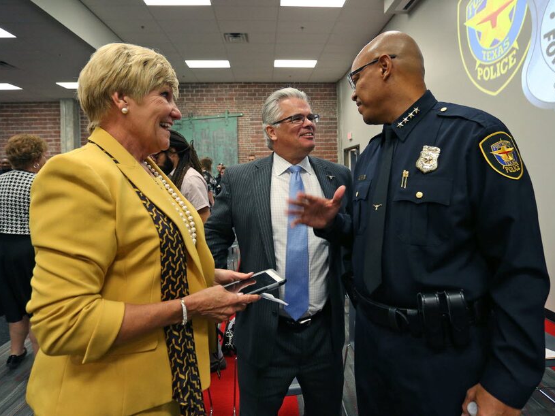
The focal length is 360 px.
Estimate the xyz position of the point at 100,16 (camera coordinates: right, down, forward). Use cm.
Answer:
(-272, -295, 553)

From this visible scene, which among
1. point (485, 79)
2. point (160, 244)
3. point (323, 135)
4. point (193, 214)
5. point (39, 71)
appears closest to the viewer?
point (160, 244)

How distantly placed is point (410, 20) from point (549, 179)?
325cm

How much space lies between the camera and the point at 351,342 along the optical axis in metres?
2.74

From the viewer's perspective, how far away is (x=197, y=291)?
3.19ft

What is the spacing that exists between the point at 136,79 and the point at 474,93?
355cm

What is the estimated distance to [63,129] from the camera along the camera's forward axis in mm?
9003

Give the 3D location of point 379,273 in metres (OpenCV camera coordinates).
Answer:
(0.31, 0.20, 1.09)

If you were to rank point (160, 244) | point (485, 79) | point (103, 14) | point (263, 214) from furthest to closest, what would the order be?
point (103, 14) > point (485, 79) > point (263, 214) > point (160, 244)

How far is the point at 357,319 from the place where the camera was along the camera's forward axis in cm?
133

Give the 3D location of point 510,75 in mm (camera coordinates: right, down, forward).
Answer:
(1938, -1105, 2975)

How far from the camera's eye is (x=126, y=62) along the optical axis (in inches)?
37.0

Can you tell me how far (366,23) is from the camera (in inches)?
227

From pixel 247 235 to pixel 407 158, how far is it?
760 millimetres

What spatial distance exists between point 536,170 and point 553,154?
21 centimetres

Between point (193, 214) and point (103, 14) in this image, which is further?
point (103, 14)

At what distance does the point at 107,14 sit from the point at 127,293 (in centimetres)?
599

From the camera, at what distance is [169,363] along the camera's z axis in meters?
0.95

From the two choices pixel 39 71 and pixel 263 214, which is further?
pixel 39 71

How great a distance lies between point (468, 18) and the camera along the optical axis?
3.51 m

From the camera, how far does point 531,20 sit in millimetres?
2663

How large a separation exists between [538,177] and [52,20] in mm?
5911
